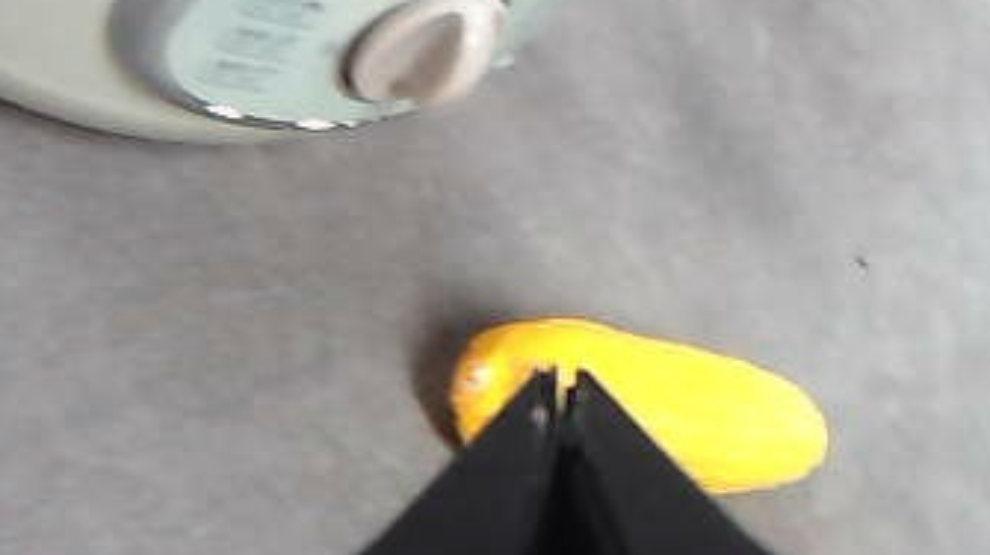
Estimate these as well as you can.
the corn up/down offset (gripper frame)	0.135 m down
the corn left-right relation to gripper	right
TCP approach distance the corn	0.216 m
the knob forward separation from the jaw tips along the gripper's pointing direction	0.178 m
